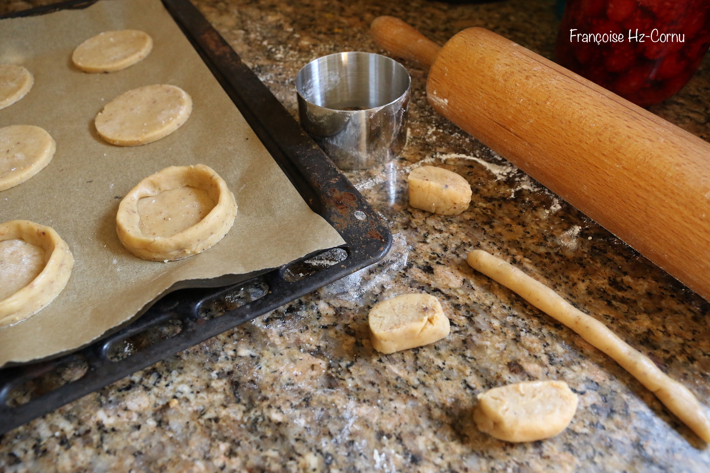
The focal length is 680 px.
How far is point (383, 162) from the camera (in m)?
0.43
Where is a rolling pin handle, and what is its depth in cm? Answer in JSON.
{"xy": [404, 40], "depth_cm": 49.7}
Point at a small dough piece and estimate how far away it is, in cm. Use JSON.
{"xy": [181, 205], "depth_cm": 39.0}
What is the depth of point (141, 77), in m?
0.49
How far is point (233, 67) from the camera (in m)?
0.47
